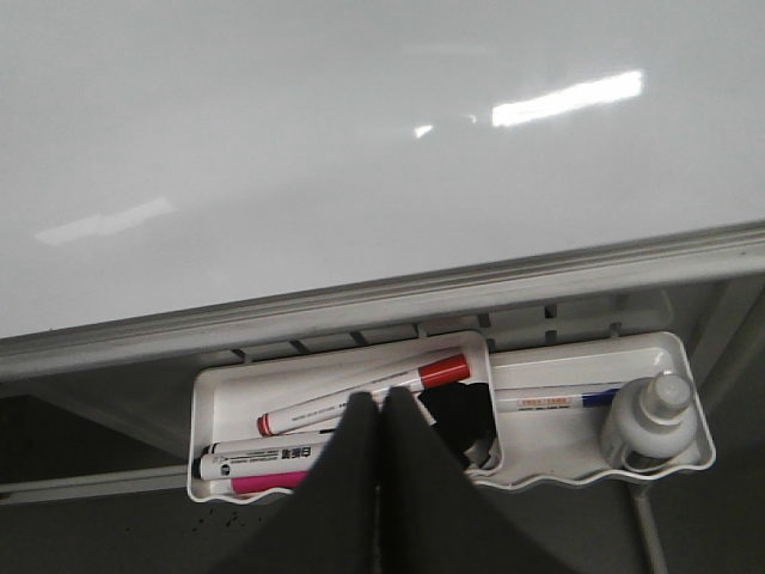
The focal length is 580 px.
**Question:** Along the line the hand is pointing, how far ahead of the fingertips does the marker located at (452, 370) lie (mm)?
**Answer:** Approx. 222 millimetres

**Question:** Gripper needs to go left or right to reach the marker located at (452, 370)?
**Answer:** Right

